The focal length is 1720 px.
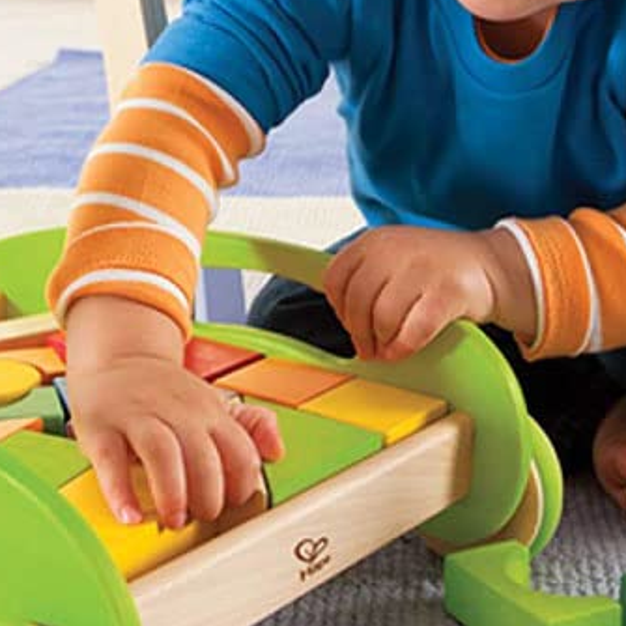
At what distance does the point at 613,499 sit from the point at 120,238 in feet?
0.94

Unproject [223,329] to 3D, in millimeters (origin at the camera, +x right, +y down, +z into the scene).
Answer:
(-38, 7, 736)

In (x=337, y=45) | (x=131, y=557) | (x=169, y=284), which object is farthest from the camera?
(x=337, y=45)

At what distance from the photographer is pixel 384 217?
0.83m

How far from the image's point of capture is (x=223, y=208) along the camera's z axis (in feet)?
4.32

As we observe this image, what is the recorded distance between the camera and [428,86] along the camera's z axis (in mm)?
749

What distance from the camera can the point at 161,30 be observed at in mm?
761

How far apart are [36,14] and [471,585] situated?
1.93 meters

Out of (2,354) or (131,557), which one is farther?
(2,354)

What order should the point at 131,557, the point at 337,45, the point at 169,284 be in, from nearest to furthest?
the point at 131,557 → the point at 169,284 → the point at 337,45

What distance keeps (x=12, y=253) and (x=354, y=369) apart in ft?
0.62

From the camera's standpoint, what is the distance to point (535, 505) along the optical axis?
690 mm

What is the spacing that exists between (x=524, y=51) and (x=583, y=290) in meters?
0.12

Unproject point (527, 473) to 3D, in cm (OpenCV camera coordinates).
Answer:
(8, 6, 67)

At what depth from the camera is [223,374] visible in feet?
2.24

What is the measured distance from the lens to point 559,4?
2.29ft

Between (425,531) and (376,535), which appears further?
(425,531)

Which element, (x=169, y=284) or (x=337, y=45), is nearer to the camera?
(x=169, y=284)

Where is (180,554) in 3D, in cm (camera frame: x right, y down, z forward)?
(-4, 7, 54)

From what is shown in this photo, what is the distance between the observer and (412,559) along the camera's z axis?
2.41ft

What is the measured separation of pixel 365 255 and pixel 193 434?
0.14m

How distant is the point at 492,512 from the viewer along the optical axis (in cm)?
68

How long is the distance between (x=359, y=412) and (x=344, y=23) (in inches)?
7.3
